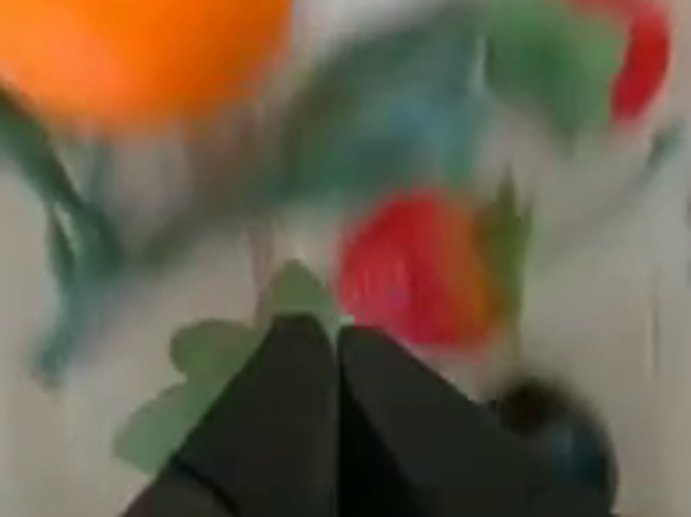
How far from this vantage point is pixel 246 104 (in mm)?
171

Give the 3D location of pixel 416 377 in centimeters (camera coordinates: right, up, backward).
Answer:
(0.5, -0.9, -9.5)

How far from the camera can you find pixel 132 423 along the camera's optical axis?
0.596 feet

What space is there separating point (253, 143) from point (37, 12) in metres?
0.049

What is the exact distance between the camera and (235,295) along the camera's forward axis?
0.586 feet

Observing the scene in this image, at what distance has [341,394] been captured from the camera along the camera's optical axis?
9.1 cm

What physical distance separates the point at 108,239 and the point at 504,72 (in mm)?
64

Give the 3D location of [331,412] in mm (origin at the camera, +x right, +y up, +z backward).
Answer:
(-1, -11, -87)

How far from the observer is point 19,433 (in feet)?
0.590

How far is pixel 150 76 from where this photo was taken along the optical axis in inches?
5.21

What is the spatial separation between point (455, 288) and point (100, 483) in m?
0.065

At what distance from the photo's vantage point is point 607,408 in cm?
19.2

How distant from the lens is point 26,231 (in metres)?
0.171

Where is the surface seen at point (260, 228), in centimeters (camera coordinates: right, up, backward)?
(-1.3, 0.5, -17.6)

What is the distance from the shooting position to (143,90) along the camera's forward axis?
0.133 m

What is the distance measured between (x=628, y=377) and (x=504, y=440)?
4.47 inches
